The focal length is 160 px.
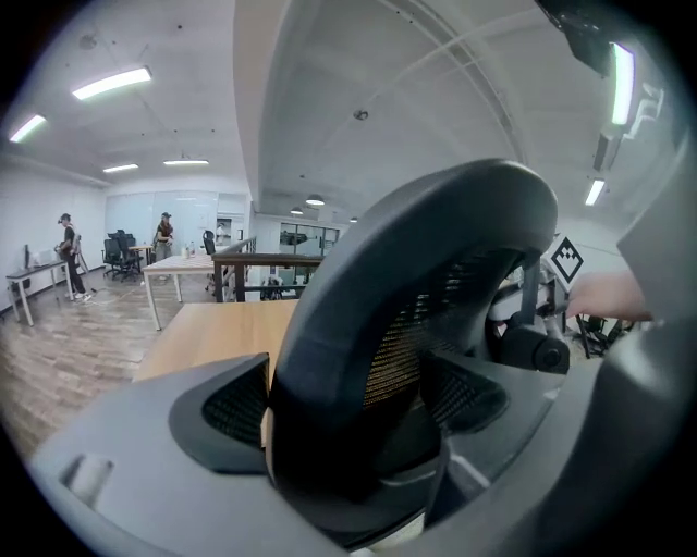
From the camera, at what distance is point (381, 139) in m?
2.866

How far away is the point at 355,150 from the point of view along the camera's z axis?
3.367m

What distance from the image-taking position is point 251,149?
149.2 cm

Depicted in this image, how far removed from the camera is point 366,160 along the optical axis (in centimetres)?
377.3

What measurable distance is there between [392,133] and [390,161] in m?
1.131

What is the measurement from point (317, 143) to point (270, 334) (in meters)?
4.121

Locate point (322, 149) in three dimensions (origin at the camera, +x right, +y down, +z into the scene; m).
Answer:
(-0.635, -3.074, 3.356)

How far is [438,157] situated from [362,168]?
2081 mm

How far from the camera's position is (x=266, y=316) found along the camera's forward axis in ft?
2.697

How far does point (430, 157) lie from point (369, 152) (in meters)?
1.471

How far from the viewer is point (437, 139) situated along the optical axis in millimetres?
2489

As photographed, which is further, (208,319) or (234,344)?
(208,319)

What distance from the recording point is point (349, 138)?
9.607ft

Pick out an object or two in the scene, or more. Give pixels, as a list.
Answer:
- chair [436,251]

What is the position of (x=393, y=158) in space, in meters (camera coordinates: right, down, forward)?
(1.114, -2.973, 3.518)

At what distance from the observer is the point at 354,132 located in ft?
8.850
